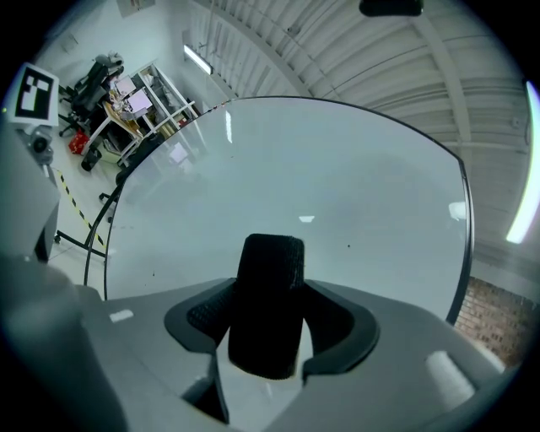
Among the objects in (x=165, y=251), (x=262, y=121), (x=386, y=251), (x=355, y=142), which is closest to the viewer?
(x=386, y=251)

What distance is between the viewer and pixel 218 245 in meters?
0.15

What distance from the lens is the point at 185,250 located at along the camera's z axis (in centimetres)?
15.9

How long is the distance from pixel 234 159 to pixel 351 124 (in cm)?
27.6

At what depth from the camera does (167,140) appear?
599mm

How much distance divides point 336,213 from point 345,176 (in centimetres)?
6.3

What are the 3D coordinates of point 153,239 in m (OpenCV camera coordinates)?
(-0.223, 0.043, 0.188)

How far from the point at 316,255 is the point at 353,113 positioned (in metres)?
0.39

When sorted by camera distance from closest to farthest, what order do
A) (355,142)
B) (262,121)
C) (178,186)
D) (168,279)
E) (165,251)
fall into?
1. (168,279)
2. (165,251)
3. (355,142)
4. (178,186)
5. (262,121)

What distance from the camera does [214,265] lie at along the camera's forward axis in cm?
14.0

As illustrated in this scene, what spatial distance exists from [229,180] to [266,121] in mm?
245

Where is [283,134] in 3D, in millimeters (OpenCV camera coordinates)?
(26, -180, 251)

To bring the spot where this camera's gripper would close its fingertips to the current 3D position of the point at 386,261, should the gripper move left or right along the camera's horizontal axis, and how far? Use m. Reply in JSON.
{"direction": "right", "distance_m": 0.125}

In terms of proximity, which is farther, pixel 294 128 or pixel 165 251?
pixel 294 128

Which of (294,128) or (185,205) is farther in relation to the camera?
(294,128)

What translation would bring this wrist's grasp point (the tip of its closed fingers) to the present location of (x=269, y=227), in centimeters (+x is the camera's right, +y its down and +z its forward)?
(0.4, -4.0, 4.2)

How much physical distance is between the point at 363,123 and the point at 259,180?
0.29 m

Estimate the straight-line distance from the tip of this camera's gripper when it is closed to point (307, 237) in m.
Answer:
0.06

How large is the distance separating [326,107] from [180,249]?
50.4cm

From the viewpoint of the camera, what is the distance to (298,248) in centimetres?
9.4

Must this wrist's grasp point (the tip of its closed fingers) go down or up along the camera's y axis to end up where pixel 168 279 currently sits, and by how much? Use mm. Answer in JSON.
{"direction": "down", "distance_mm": 38}

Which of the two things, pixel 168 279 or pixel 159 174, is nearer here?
pixel 168 279

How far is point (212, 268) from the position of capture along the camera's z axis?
13.8cm

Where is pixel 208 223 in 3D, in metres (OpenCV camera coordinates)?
(-0.091, 0.010, 0.172)

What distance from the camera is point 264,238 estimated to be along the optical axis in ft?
0.31

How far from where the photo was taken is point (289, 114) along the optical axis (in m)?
0.31

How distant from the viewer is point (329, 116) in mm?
266
